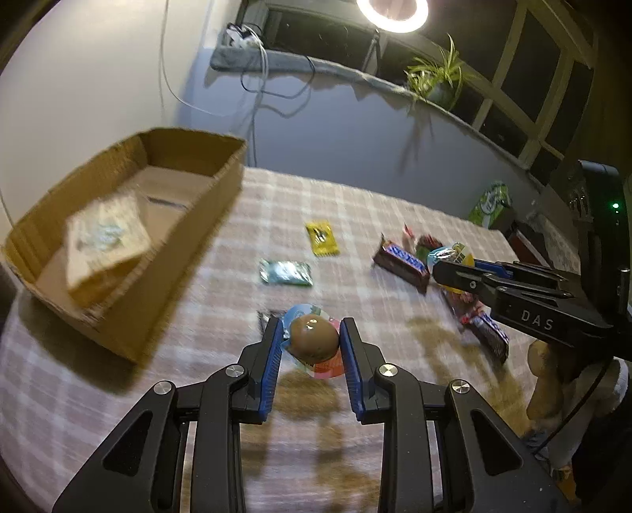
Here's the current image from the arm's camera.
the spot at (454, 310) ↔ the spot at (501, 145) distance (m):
2.01
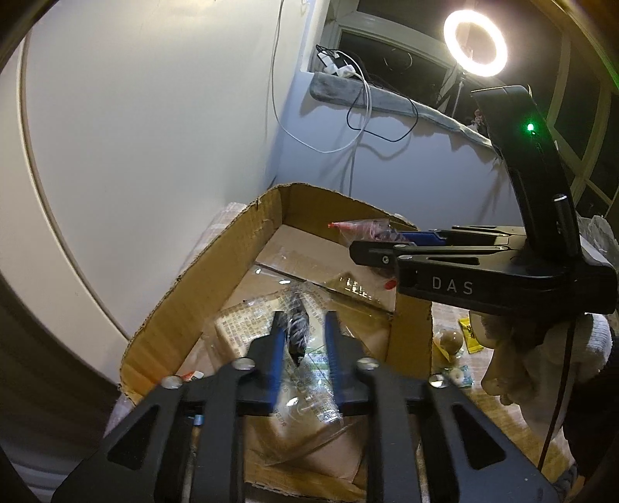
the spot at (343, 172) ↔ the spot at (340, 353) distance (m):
0.64
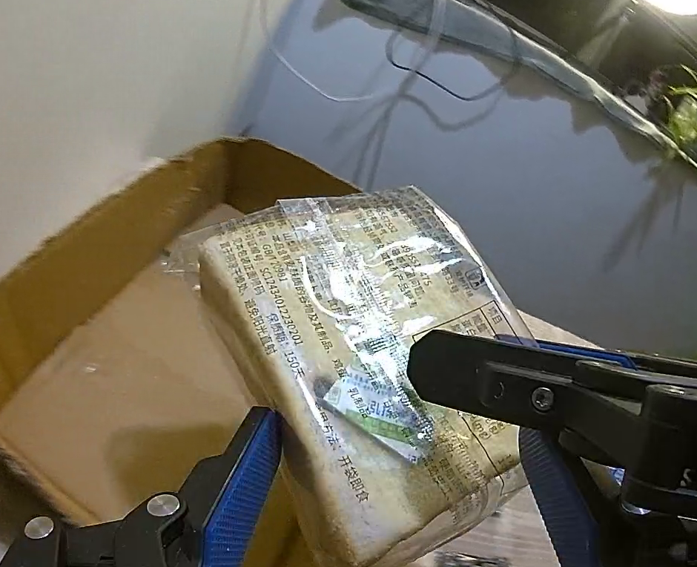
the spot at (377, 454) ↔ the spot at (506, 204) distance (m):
0.72
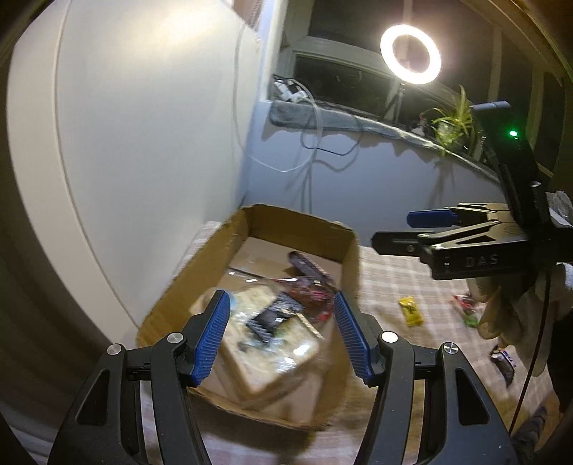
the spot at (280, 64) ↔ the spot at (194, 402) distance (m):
1.45
